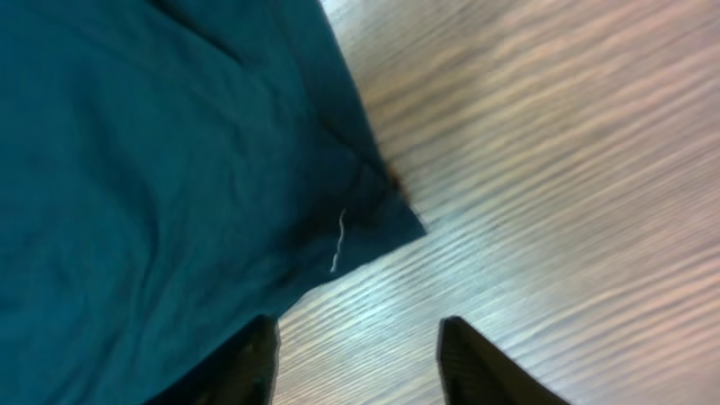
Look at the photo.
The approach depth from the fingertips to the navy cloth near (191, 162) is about 9 centimetres.
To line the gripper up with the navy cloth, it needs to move 8 centimetres left.
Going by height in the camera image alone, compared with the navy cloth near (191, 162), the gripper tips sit lower.
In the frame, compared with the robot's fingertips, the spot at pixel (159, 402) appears lower.
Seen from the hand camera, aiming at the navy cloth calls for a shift up.
